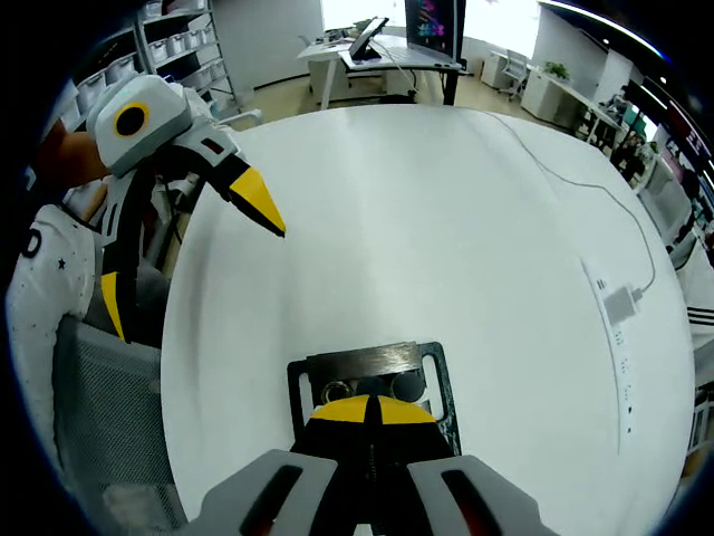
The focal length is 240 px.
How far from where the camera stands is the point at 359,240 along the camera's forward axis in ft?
0.819

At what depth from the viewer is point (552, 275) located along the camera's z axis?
226 millimetres

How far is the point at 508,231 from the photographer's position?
25.4 centimetres

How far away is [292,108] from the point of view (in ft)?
6.455

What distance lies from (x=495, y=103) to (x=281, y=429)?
367.7 cm

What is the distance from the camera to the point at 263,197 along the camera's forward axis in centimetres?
12.4

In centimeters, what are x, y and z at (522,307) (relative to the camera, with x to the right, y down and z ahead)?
(16.4, 2.4, 21.1)

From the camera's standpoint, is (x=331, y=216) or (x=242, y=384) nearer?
(x=242, y=384)

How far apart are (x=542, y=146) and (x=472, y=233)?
1.300 feet

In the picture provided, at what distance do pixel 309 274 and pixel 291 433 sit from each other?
15.4 cm

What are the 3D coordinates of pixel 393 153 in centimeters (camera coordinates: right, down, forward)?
(3.9, -19.9, 32.1)

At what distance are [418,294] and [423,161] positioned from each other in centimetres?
21.4

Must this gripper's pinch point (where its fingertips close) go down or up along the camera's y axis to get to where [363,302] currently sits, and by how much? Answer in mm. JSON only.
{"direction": "up", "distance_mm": 45}

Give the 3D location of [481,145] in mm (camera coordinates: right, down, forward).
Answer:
(205, -250, 339)

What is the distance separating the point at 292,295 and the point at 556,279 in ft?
1.000

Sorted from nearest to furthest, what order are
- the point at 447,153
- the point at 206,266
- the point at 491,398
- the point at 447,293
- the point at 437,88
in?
the point at 491,398 → the point at 447,293 → the point at 206,266 → the point at 447,153 → the point at 437,88

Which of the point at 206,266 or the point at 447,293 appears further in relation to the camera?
the point at 206,266

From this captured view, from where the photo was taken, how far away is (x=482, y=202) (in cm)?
27.4

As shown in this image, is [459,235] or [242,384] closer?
[242,384]

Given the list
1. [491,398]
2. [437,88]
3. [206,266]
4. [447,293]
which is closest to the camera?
[491,398]

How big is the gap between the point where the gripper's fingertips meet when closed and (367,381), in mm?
12

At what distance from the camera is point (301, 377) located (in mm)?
188

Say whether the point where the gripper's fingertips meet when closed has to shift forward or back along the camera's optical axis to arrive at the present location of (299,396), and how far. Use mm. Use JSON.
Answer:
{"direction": "forward", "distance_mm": 54}

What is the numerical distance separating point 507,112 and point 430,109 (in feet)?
9.496

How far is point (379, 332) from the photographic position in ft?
0.680

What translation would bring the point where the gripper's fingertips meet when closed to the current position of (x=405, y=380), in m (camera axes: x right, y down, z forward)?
(0.018, -0.006, 0.005)

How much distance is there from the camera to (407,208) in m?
0.269
